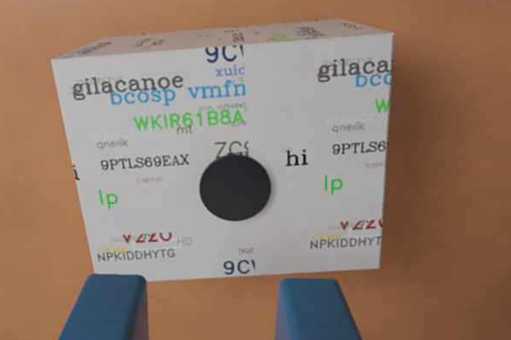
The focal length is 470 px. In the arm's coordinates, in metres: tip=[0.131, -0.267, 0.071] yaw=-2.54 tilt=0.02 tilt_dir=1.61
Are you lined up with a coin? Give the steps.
Coin: at (235, 187)
Spot straight below the gripper: (216, 211)
Offset right in the picture ≈ 0.006 m
Offset up in the picture ≈ 0.009 m
Picture right, in the arm's axes = (cos(yaw), sin(yaw)) = (cos(-2.54), sin(-2.54)) = (-0.824, -0.566)
Picture up, in the arm's axes = (-sin(yaw), cos(yaw)) = (0.566, -0.824)
Move = offset right · picture right + offset up · picture up = 0.006 · (-0.824, -0.566) + 0.009 · (0.566, -0.824) = (0.000, -0.011) m
New position = tip + move = (0.131, -0.267) + (0.000, -0.011) = (0.131, -0.278) m
Distance to move = √(0.000² + (-0.011)²) = 0.011 m
Lined up (within 0.02 m)? 0.011 < 0.02, so yes
